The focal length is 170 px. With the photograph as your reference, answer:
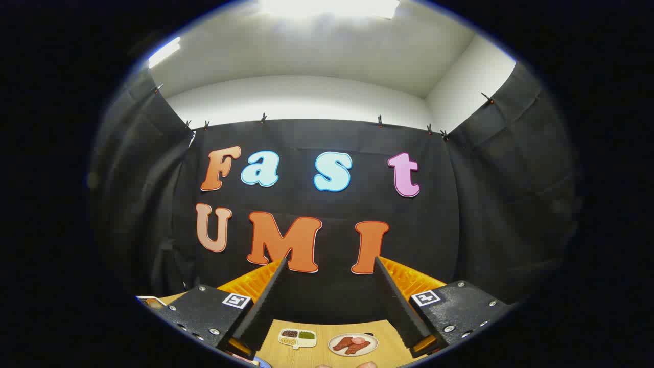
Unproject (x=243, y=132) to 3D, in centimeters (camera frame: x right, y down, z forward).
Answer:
(-58.6, -44.8, 94.9)

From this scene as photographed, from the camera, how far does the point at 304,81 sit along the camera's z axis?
1555mm

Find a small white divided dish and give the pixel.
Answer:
(298, 337)

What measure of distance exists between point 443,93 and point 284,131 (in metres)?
1.980

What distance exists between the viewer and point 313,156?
33.36 inches

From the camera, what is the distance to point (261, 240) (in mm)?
728

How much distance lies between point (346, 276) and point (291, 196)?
1.679 feet

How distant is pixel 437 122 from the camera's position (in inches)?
63.05

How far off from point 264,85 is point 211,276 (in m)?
2.160

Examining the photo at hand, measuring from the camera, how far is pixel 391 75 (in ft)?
5.032

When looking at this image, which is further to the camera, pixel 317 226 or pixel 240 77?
pixel 240 77

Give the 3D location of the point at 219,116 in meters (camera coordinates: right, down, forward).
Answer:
(-1.172, -0.883, 1.296)

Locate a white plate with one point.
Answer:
[352,344]

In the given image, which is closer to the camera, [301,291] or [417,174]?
[301,291]

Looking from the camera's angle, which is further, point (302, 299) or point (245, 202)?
point (245, 202)

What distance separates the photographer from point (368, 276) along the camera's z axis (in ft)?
2.215

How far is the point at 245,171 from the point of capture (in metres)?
0.838

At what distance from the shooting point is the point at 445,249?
699 mm

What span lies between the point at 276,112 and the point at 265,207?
3.807 feet
